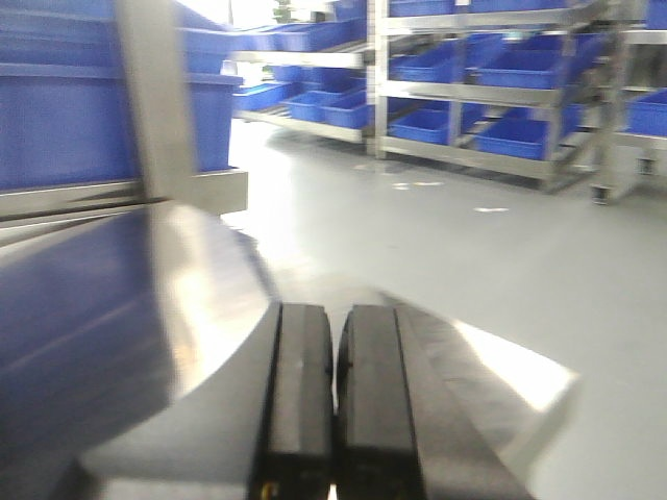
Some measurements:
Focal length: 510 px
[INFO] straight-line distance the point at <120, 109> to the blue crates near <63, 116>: 7.0 cm
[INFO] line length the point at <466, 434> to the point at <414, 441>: 0.9 cm
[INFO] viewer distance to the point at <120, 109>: 69.2 cm
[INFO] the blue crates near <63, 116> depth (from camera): 66.3 cm
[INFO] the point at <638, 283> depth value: 187.8 cm
